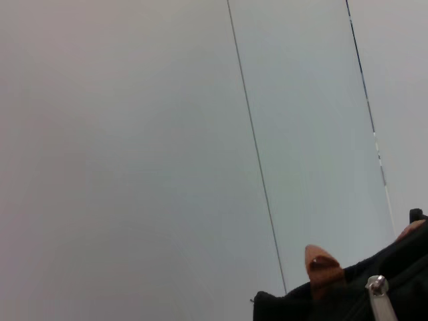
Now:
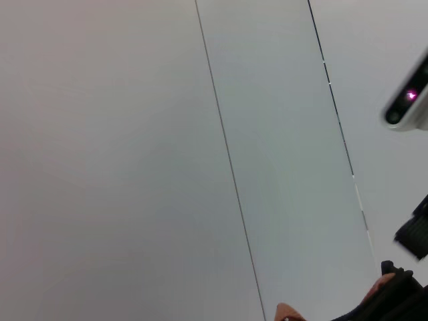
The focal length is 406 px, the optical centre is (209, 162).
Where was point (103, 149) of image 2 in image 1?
[121, 95]
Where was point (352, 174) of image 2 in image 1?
[373, 131]
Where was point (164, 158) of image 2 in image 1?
[183, 107]
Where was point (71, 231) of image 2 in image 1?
[91, 176]
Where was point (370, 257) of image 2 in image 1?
[387, 212]
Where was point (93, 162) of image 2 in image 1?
[112, 108]
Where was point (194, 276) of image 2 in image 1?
[213, 225]
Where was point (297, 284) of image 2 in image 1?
[314, 236]
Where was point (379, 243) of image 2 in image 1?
[397, 198]
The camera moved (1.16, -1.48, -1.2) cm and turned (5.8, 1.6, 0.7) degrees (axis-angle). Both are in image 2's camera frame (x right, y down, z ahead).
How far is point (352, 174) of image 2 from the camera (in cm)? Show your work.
Match in image 1: (373, 131)
Lens distortion: small
With the camera's turn undone = (373, 131) rotated by (-5.8, -1.6, -0.7) degrees = (359, 170)
Disparity in x = 359 - 352 = 7 px, too small to triangulate
Estimated depth: about 96.0 cm
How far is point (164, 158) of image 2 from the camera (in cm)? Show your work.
Match in image 1: (183, 107)
Lens distortion: small
With the camera's turn undone = (183, 107) rotated by (-5.8, -1.6, -0.7) degrees = (171, 149)
Disparity in y = 149 - 158 = -9 px, too small to triangulate
Estimated depth: about 60.0 cm
